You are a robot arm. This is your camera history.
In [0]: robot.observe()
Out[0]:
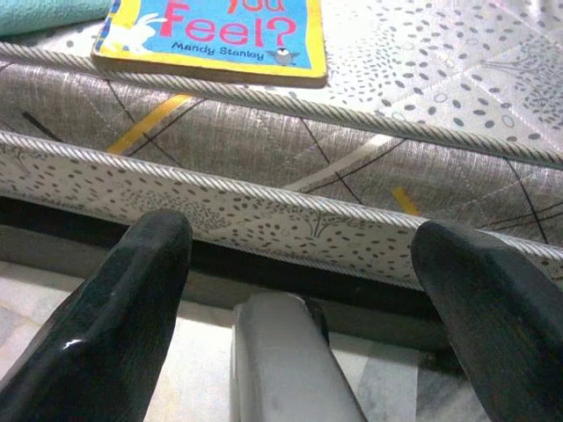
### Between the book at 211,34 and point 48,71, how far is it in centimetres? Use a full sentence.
Taking depth into account, point 48,71 and the book at 211,34 are 12.8 cm apart.

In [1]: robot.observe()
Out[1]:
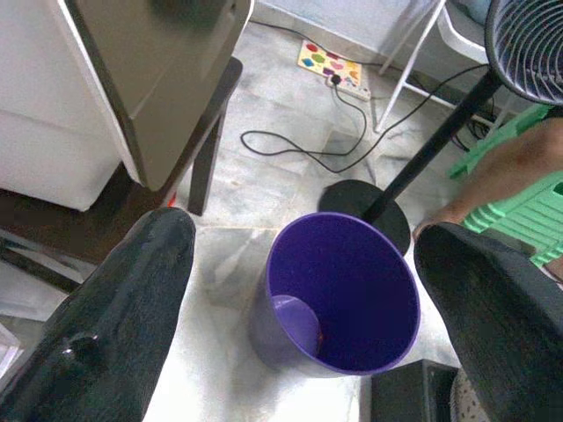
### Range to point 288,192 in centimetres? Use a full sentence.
The camera depth at point 288,192 is 103.9 cm.

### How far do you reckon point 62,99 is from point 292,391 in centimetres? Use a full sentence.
Point 62,99 and point 292,391 sit about 72.9 cm from each other.

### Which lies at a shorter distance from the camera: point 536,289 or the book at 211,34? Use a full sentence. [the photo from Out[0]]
Between the book at 211,34 and point 536,289, the nearer to the camera turns out to be point 536,289.

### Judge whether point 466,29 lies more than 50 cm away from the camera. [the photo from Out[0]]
no

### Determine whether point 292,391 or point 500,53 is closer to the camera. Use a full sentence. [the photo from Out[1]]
Of point 292,391 and point 500,53, the shallower in depth is point 500,53.

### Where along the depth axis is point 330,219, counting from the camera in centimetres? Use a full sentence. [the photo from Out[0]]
The range from the camera to point 330,219 is 31.4 cm.

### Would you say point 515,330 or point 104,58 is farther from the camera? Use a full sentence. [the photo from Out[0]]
Checking point 515,330 against point 104,58, the farther from the camera turns out to be point 104,58.

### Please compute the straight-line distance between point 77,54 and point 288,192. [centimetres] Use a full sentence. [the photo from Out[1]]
As the crow flies, point 77,54 to point 288,192 is 87.6 cm.

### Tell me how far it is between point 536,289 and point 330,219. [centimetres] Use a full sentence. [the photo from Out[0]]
A straight line from point 536,289 to point 330,219 would be 25.1 cm long.

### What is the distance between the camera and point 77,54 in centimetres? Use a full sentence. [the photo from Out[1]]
Point 77,54 is at a depth of 17.1 cm.

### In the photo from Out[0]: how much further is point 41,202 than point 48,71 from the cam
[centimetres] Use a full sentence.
Relative to point 48,71, point 41,202 is further back by 15.6 cm.

